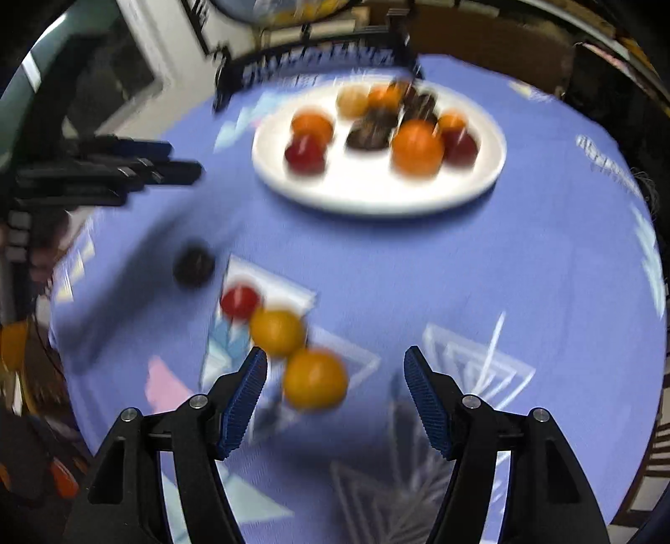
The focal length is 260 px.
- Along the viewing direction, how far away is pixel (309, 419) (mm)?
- roughly 145 mm
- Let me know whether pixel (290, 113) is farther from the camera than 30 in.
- no
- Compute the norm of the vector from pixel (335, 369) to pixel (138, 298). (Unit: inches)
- roughly 8.6 in
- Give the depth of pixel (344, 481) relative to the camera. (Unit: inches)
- roughly 4.8 in
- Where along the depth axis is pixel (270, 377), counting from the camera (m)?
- roughly 0.161 m
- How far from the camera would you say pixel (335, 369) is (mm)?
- roughly 131 mm
